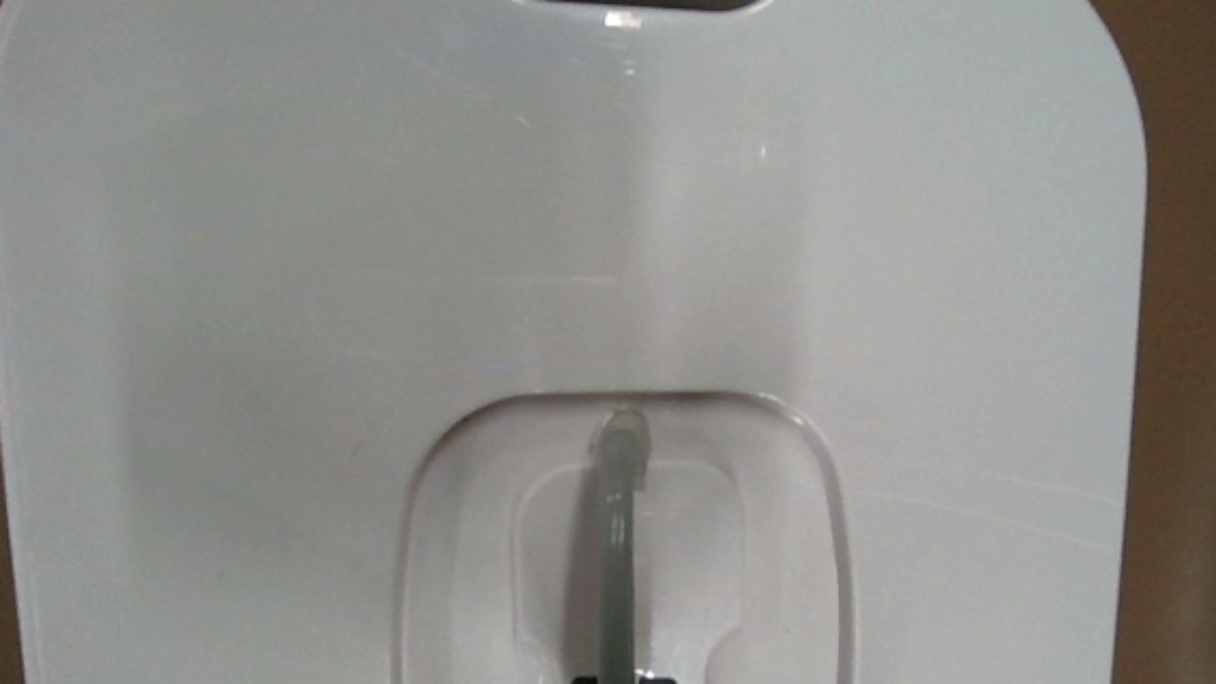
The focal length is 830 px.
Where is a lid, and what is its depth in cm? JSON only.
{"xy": [305, 346], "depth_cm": 16.5}
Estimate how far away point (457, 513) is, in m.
0.175
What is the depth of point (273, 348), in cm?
16.5
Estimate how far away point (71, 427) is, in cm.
16.1
